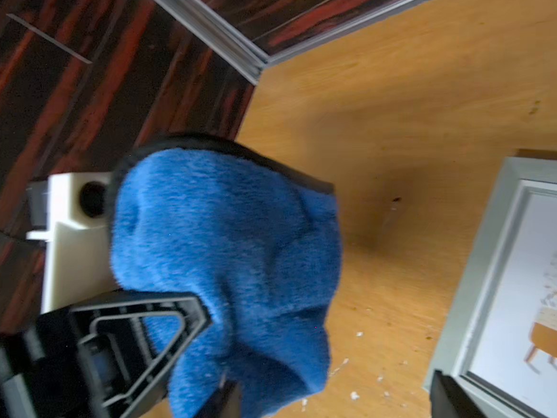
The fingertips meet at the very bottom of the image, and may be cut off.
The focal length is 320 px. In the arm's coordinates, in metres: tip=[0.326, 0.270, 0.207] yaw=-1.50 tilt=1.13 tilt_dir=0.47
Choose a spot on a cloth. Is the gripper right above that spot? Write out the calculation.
Cloth: at (225, 237)
Going straight down, the gripper lands at: (499, 406)
Error right in the image ≈ -0.052 m
Error up in the image ≈ 0.061 m
Image right, in the arm's axes = (cos(yaw), sin(yaw)) = (cos(-1.50), sin(-1.50)) = (0.071, -0.997)
Image up, in the arm's axes = (-sin(yaw), cos(yaw)) = (0.997, 0.071)
Move = error right × image right + error up × image up = -0.052 × (0.071, -0.997) + 0.061 × (0.997, 0.071) = (0.057, 0.056) m
Goal = tip + move = (0.326, 0.270) + (0.057, 0.056) = (0.383, 0.326) m
Length of the move = √(0.057² + 0.056²) = 0.080 m
Lined up (within 0.02 m)? 0.080 ≥ 0.02, so no
